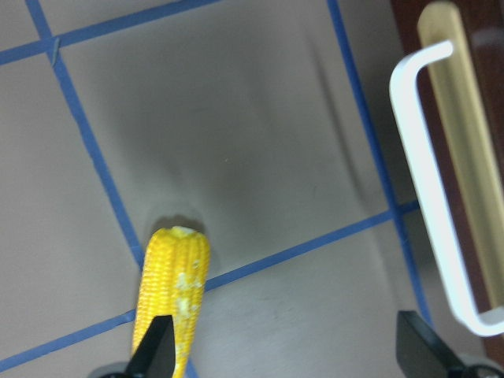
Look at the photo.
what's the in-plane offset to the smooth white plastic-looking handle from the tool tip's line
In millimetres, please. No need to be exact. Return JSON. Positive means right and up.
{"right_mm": 125, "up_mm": -27}
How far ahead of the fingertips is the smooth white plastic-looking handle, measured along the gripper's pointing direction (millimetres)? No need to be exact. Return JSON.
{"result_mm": 54}
